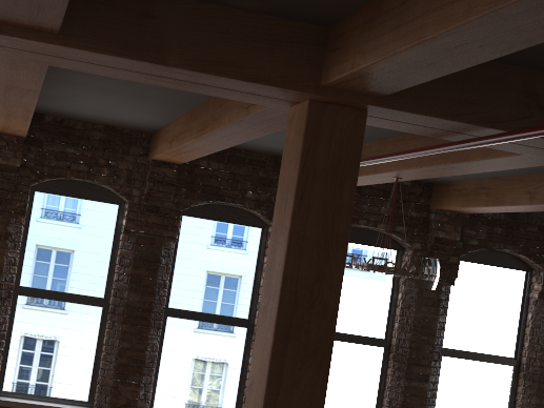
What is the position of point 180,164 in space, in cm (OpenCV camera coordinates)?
(-88, -38, 896)

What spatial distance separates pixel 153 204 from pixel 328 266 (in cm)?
467

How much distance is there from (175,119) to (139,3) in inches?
148

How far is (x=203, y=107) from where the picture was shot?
21.8 ft

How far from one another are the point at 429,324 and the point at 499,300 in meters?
0.93

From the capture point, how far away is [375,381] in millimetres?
9715

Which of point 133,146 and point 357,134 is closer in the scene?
point 357,134

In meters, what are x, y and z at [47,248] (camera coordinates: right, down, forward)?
(-2.15, 0.43, 8.81)

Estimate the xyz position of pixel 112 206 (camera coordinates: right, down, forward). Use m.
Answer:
(-1.56, 0.03, 9.00)

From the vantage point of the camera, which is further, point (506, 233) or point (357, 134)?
point (506, 233)

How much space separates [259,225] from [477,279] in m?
2.44

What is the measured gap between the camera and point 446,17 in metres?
3.08

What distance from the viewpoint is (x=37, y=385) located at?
344 inches

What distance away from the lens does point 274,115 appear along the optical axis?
5176 mm

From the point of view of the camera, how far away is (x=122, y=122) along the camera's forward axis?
8.41m

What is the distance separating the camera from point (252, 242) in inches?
370

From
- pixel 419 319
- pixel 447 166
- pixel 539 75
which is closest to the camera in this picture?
pixel 539 75

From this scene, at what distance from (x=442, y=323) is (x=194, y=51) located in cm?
641

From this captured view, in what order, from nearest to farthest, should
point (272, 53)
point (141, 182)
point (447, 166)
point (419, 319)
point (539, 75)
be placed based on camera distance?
point (272, 53)
point (539, 75)
point (447, 166)
point (141, 182)
point (419, 319)

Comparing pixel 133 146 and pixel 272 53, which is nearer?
pixel 272 53

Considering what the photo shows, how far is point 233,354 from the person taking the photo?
9.29 meters

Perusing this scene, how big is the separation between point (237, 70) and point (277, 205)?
75 cm

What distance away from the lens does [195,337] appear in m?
9.18
